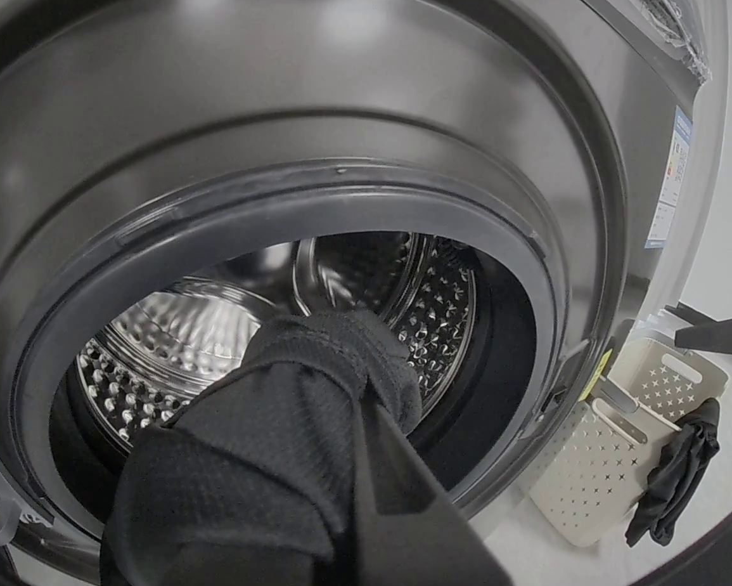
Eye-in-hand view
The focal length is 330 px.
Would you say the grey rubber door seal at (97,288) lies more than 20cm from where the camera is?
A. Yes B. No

B.

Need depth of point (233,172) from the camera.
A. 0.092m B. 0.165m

A.

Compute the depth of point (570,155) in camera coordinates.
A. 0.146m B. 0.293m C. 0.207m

A.

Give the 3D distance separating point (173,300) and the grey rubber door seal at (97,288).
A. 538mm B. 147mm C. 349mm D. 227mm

C.

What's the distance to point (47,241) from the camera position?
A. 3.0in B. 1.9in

A.

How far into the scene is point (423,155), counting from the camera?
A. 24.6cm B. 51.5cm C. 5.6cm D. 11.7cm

D.

